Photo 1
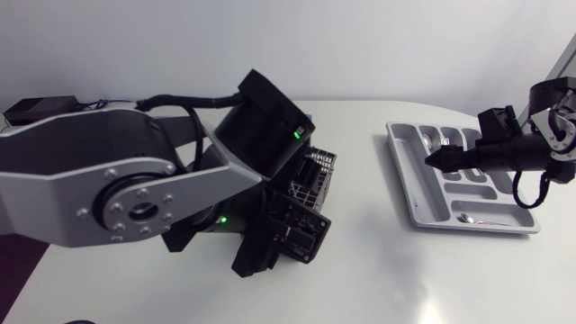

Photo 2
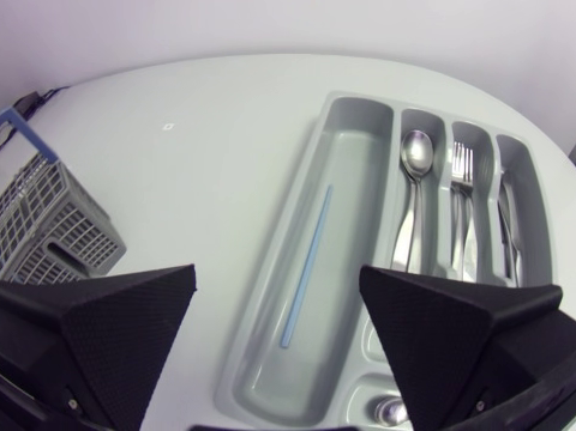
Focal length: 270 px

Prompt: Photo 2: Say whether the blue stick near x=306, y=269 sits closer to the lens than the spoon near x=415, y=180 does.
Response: Yes

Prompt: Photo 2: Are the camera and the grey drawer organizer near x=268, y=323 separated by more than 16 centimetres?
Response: Yes

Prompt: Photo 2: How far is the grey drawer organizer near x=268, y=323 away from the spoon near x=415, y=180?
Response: 22.4 centimetres

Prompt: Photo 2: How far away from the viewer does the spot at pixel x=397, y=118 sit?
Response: 27.7 centimetres

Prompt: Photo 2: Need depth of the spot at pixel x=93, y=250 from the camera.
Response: 24.4 centimetres

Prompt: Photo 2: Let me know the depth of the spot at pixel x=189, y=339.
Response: 22.6 centimetres

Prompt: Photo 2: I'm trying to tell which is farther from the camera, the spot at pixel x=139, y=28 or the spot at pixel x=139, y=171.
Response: The spot at pixel x=139, y=28

